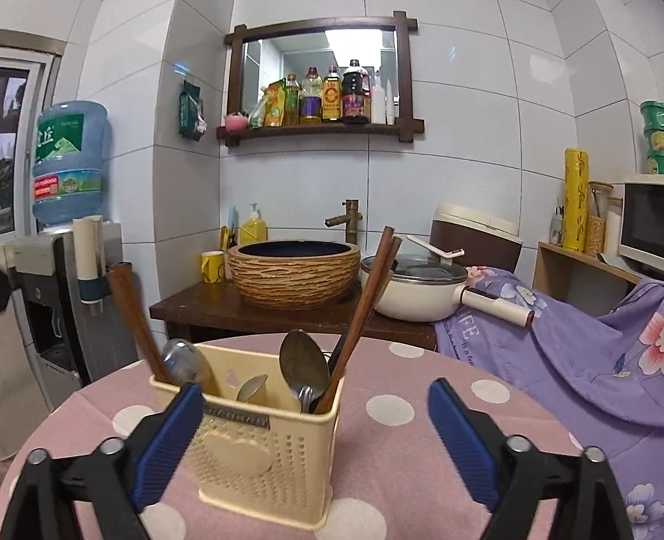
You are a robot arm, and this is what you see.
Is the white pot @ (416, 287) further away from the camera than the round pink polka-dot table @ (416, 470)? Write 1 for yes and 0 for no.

1

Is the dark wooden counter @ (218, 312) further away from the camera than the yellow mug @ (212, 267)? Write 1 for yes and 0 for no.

0

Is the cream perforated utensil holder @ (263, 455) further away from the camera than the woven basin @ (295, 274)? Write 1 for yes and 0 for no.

0

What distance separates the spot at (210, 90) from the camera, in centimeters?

97.5cm

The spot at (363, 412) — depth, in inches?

15.2in

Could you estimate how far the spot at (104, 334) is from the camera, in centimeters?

74.5cm

